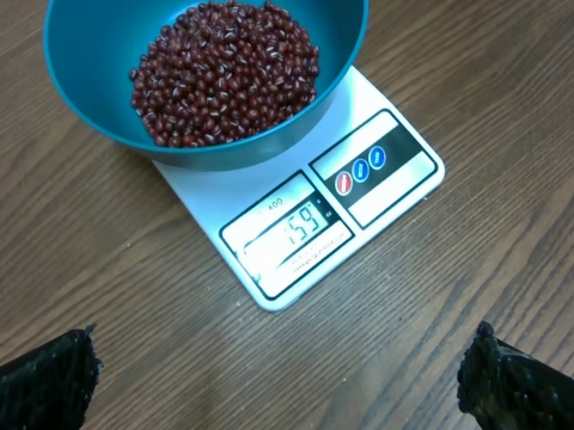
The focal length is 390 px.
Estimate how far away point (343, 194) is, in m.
0.250
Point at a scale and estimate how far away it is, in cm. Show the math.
Position in the image: (288, 213)
Endpoints: (212, 242), (392, 104)
Size in pixels = √((392 - 212)² + (242 - 104)²) = 227 px
Actual size ≈ 15.2 cm
Distance = focal length × actual size / size in pixels = 390 × 15.2 / 227 = 26.1 cm
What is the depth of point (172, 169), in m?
0.261
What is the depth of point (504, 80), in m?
0.288
